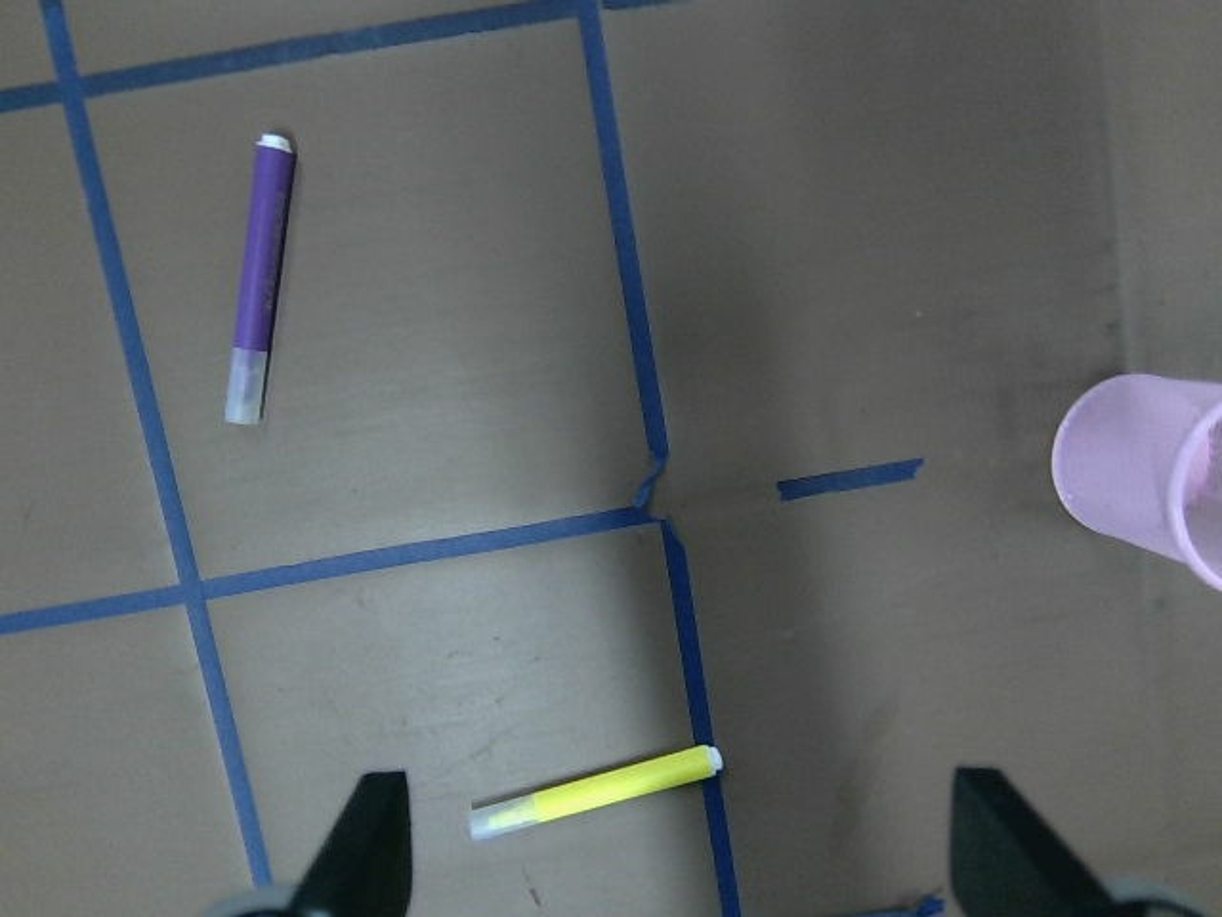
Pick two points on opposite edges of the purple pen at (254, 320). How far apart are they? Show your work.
Physical size ≈ 13.4 cm
Opposite edges: (242, 422), (278, 136)
Apparent size = √((278 - 242)² + (422 - 136)²) = 288 px
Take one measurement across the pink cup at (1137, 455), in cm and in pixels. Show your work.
Physical size ≈ 8.3 cm
Opposite edges: (1137, 375), (1137, 545)
Apparent size = 545 - 375 = 170 px
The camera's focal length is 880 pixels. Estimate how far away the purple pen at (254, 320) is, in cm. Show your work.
Depth = focal length · physical size / apparent size = 880 · 13.4 / 288 = 40.9 cm
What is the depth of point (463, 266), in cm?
42.1
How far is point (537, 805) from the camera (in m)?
0.456
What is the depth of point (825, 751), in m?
0.463
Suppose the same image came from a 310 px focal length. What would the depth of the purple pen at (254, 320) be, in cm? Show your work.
Depth = focal length · physical size / apparent size = 310 · 13.4 / 288 = 14.4 cm
